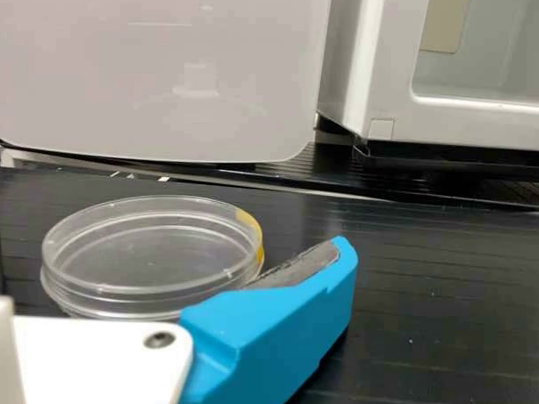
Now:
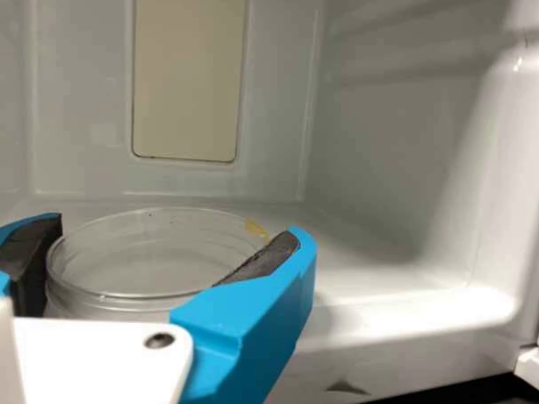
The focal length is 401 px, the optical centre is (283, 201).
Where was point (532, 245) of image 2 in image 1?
out of view
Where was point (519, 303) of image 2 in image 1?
out of view
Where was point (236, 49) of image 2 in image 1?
out of view
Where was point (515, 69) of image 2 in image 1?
out of view
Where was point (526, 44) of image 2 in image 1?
out of view
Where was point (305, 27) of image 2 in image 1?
out of view
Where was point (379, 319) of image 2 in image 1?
out of view
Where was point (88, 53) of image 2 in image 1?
out of view
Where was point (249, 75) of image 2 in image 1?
out of view
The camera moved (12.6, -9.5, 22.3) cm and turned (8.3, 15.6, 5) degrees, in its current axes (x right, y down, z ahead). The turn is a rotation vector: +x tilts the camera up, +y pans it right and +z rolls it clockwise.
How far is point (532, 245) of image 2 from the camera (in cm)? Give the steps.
Same point in image 1: out of view, so can't triangulate
Estimated depth ≈ 20.1 cm
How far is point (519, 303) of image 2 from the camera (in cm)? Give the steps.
Same point in image 1: out of view, so can't triangulate
Estimated depth ≈ 20.5 cm
